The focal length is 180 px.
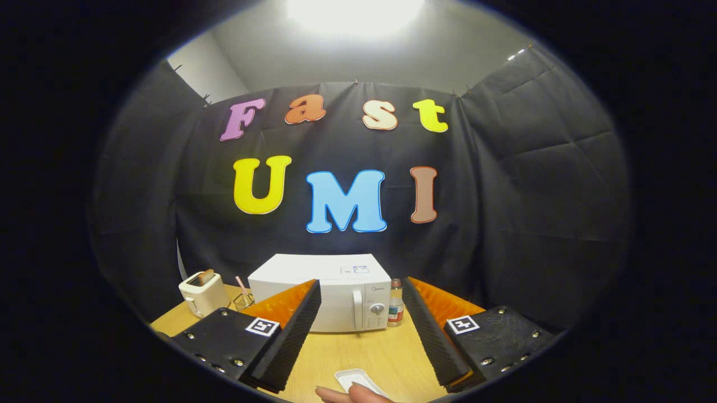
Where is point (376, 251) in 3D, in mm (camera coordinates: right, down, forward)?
(59, 214, 791)

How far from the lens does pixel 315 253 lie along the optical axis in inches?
30.28

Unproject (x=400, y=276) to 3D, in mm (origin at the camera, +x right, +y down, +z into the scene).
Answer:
(178, 366, 804)

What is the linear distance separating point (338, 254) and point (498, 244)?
74.5cm

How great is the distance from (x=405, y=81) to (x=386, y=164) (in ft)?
3.779

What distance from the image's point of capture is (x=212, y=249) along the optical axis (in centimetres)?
69.5

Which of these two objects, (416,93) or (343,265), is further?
(416,93)

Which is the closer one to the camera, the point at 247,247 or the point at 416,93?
the point at 247,247

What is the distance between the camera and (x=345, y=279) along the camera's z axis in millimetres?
458

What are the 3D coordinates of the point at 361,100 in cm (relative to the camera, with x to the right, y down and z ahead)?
(-1.0, -70.1, 86.4)

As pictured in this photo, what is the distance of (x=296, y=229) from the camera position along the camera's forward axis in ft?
2.509

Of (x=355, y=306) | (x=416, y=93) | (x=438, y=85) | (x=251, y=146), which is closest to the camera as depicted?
(x=355, y=306)

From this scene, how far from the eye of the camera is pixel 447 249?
83.2 cm

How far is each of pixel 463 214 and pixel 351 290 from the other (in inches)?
27.21

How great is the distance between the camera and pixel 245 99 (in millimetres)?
785

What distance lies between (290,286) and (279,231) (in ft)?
1.339

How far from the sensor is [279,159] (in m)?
0.778

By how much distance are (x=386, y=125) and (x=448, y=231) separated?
2.278 feet

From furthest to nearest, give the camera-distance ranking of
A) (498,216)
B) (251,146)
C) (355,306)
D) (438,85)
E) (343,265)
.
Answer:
(438,85), (251,146), (498,216), (343,265), (355,306)

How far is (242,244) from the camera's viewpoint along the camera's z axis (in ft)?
2.387

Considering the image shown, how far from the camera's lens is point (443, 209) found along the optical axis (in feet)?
2.754

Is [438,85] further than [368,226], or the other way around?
[438,85]

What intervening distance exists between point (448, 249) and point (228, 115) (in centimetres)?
156.7
